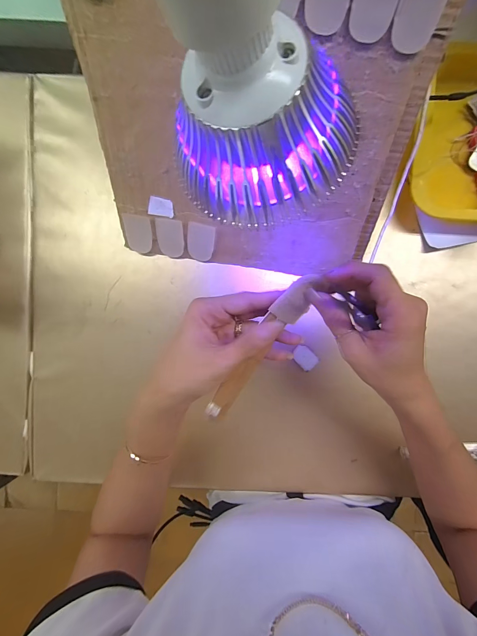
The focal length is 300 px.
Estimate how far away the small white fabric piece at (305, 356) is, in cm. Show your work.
Edges: (295, 348), (314, 367)
True size ≈ 3.6 cm
Apparent size = √((314 - 295)² + (367 - 348)²) = 27 px
Distance = focal length × true size / apparent size = 300 × 3.6 / 27 = 40.0 cm
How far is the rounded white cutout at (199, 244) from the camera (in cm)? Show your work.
Edges: (201, 223), (201, 262)
True size ≈ 4.8 cm
Apparent size = 262 - 223 = 39 px
Distance = focal length × true size / apparent size = 300 × 4.8 / 39 = 36.9 cm
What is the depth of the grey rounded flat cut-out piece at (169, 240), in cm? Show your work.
Edges: (167, 218), (172, 258)
True size ≈ 5.0 cm
Apparent size = √((172 - 167)² + (258 - 218)²) = 40 px
Distance = focal length × true size / apparent size = 300 × 5.0 / 40 = 37.5 cm
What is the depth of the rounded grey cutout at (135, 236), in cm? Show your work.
Edges: (134, 214), (141, 254)
True size ≈ 5.1 cm
Apparent size = √((141 - 134)² + (254 - 214)²) = 41 px
Distance = focal length × true size / apparent size = 300 × 5.1 / 41 = 37.3 cm
